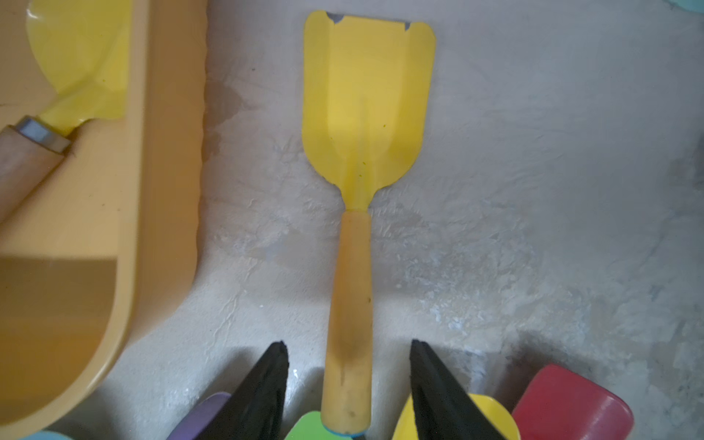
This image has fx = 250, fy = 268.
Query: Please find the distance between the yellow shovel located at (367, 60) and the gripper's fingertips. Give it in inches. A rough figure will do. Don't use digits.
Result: six inches
